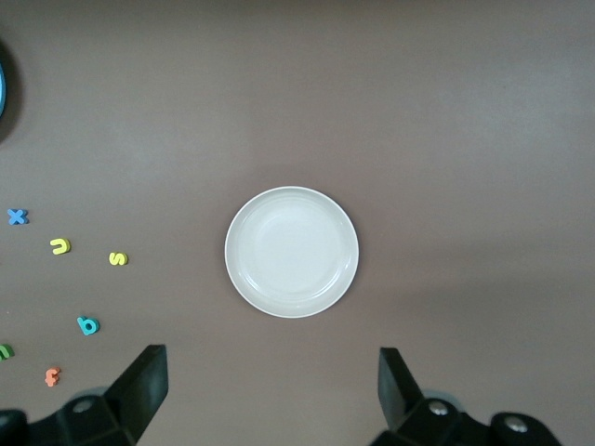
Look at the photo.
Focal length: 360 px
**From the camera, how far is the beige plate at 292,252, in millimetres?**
552 millimetres.

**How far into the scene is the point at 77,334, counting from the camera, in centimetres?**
58.5 centimetres.

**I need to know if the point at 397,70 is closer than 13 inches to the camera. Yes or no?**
No.

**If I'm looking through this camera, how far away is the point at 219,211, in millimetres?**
554 millimetres.

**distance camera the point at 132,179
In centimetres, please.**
55.2 centimetres.

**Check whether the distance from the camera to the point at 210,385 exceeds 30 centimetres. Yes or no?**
Yes.

